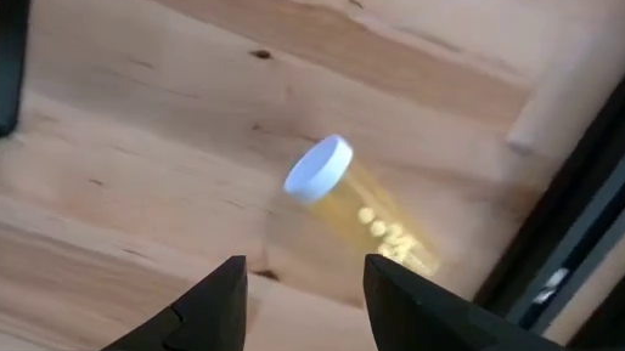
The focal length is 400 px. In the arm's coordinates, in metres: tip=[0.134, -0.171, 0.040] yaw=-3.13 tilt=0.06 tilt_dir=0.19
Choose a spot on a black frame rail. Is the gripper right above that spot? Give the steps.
Black frame rail: pixel (583, 191)
Spot straight below the gripper: (307, 202)
Error right in the picture: about 0.099 m
Error up in the picture: about 0.010 m
Picture right, in the arm's axes = (cos(yaw), sin(yaw)) = (cos(-3.13), sin(-3.13)) = (-1.000, -0.012)
Picture up, in the arm's axes = (-sin(yaw), cos(yaw)) = (0.012, -1.000)
Move = error right * picture right + error up * picture up = 0.099 * (-1.000, -0.012) + 0.010 * (0.012, -1.000) = (-0.099, -0.011) m
Goal = tip + move = (0.134, -0.171) + (-0.099, -0.011) = (0.035, -0.182) m
Distance to move = sqrt((-0.099)^2 + (-0.011)^2) = 0.100 m
Lined up (within 0.02 m)? 0.100 >= 0.02, so no
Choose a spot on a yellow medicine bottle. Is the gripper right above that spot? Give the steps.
Yellow medicine bottle: pixel (359, 210)
Spot straight below the gripper: (307, 202)
Error right in the picture: about 0.021 m
Error up in the picture: about -0.003 m
Picture right, in the arm's axes = (cos(yaw), sin(yaw)) = (cos(-3.13), sin(-3.13)) = (-1.000, -0.012)
Picture up, in the arm's axes = (-sin(yaw), cos(yaw)) = (0.012, -1.000)
Move = error right * picture right + error up * picture up = 0.021 * (-1.000, -0.012) + (-0.003) * (0.012, -1.000) = (-0.021, 0.003) m
Goal = tip + move = (0.134, -0.171) + (-0.021, 0.003) = (0.113, -0.168) m
Distance to move = sqrt((-0.021)^2 + 0.003^2) = 0.021 m
Lined up (within 0.02 m)? 0.021 >= 0.02, so no
